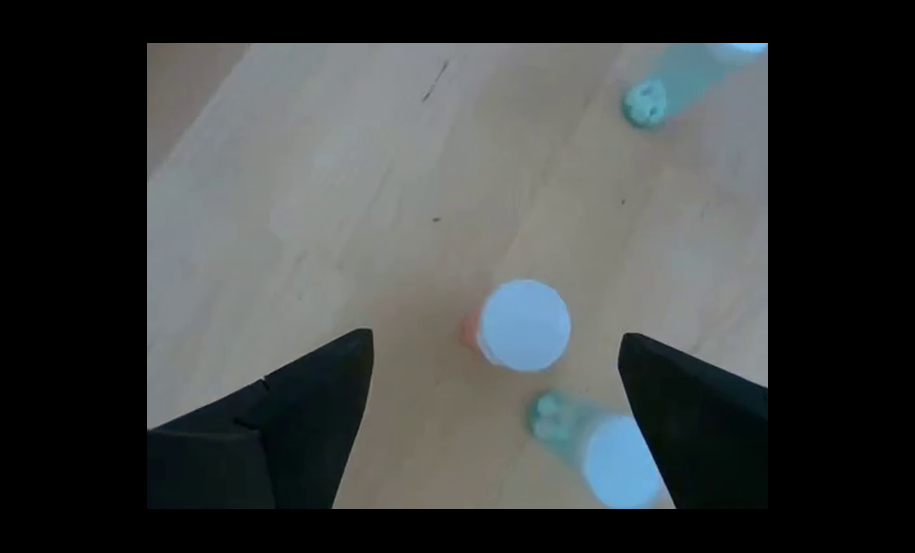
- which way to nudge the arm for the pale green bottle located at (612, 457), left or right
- Easy: right.
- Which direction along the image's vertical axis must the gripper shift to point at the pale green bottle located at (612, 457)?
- Down, in its own frame.
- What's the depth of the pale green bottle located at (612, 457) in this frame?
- Roughly 12 cm.
